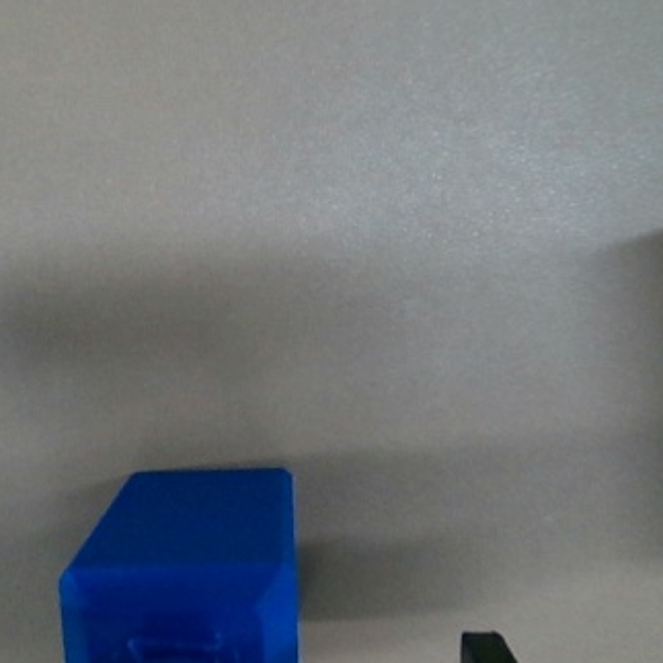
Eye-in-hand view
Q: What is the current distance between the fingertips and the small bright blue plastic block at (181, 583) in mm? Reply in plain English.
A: Measured at the fingertips, my distance to the small bright blue plastic block at (181, 583) is 14 mm.
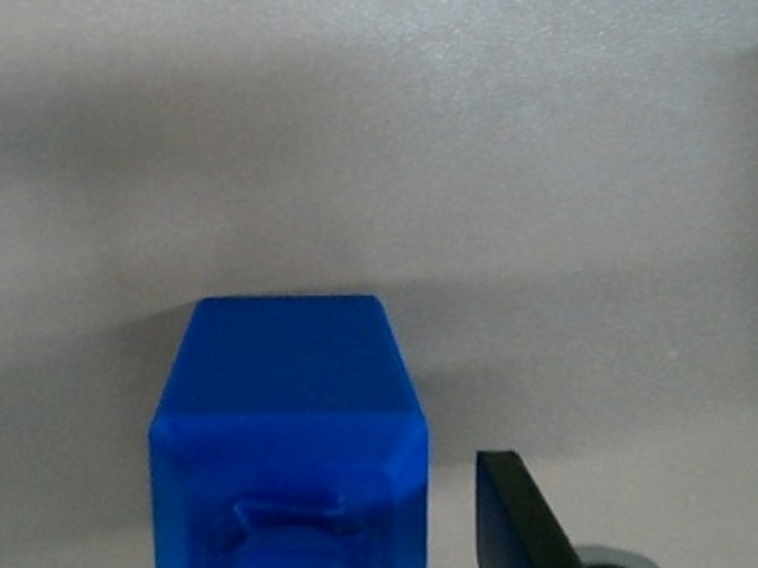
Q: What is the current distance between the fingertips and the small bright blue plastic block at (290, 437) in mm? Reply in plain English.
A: Measured at the fingertips, my distance to the small bright blue plastic block at (290, 437) is 23 mm.
